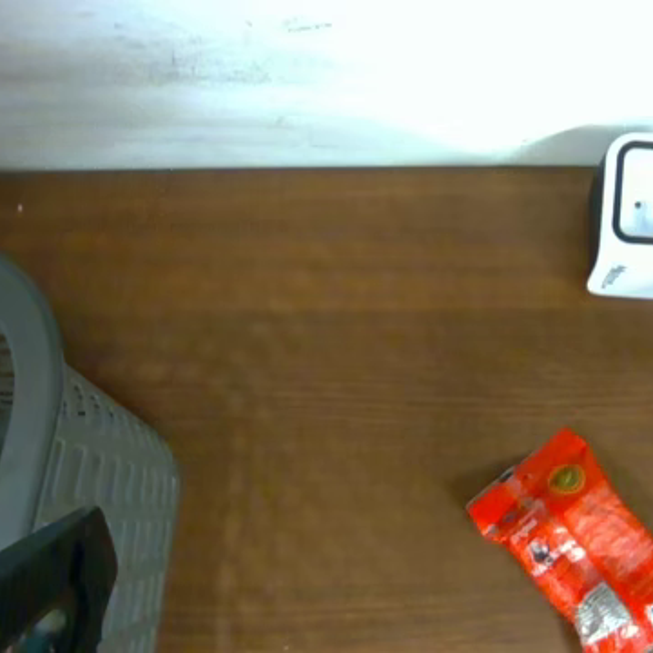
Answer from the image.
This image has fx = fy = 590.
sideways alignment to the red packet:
11.3 cm right
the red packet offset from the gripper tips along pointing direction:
27.6 cm
